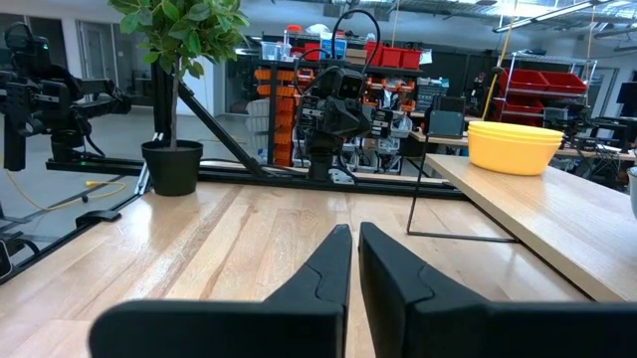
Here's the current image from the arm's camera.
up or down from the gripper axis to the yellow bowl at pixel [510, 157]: Down.
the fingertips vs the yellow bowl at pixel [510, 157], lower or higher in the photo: Lower.
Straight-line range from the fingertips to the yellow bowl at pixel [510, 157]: 40.3cm.
